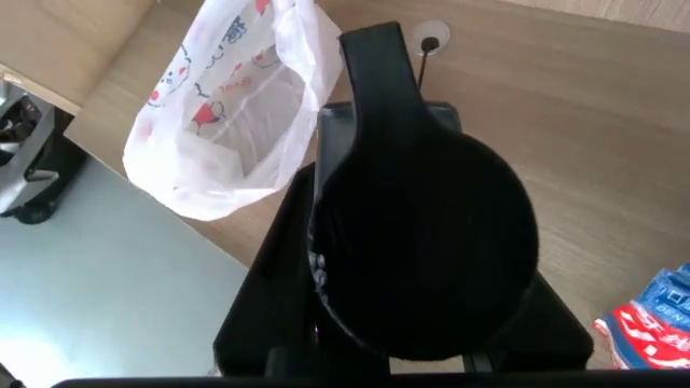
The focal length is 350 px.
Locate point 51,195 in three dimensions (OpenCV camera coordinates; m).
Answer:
(-1.405, 0.018, 1.663)

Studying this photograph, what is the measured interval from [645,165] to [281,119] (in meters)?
0.440

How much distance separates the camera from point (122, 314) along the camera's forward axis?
1409 millimetres

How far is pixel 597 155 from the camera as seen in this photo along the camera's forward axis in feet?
1.226

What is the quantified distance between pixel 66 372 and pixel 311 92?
1663 millimetres

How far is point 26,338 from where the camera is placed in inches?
59.42

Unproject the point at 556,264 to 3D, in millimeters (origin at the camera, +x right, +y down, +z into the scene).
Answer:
(215, 73, 352)

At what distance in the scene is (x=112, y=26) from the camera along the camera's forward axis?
68.8 cm

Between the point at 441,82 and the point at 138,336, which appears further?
the point at 138,336

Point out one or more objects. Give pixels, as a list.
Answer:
- container [432, 259]

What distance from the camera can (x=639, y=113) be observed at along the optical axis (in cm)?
37.4

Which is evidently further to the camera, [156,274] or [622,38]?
[156,274]

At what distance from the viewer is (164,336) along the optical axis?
1.320m

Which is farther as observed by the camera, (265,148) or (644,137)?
(265,148)

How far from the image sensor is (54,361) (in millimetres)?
1428

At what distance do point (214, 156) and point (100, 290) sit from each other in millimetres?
1374

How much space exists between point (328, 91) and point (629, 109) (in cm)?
35.0

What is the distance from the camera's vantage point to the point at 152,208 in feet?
5.039
